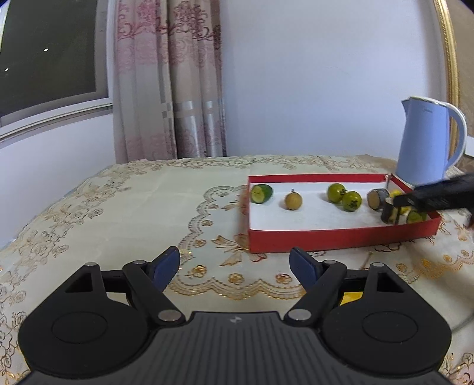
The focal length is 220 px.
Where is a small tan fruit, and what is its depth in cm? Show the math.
Position in the image: (293, 200)
Edge pixels: (286, 208), (300, 194)
Size in pixels = sqrt((300 - 286)**2 + (208 - 194)**2) = 20 px
True size ~ 3.2 cm
Depth = focal length * true size / size in pixels = 220 * 3.2 / 20 = 35.2 cm
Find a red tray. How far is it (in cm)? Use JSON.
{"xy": [341, 237], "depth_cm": 25.1}
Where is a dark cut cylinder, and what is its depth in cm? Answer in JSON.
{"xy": [377, 199], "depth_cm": 32.9}
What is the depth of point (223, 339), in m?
0.05
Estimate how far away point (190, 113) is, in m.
0.91
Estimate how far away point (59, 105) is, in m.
0.63
